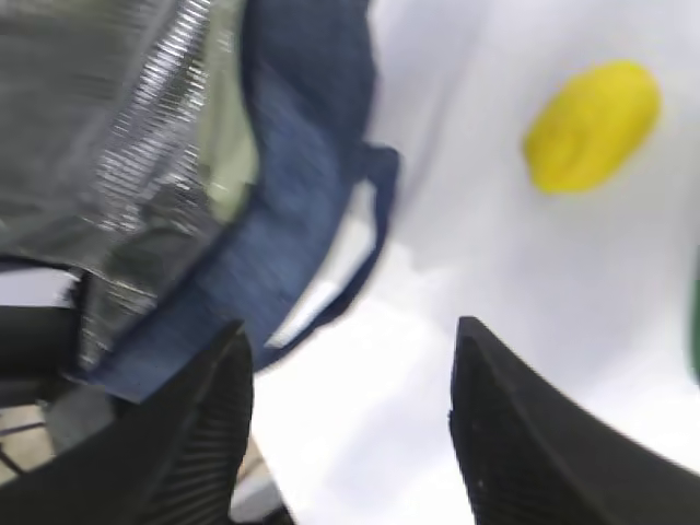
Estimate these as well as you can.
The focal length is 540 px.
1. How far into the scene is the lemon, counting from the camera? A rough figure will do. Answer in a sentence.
I'd say 25 cm.
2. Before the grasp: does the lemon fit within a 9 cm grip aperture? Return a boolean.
true
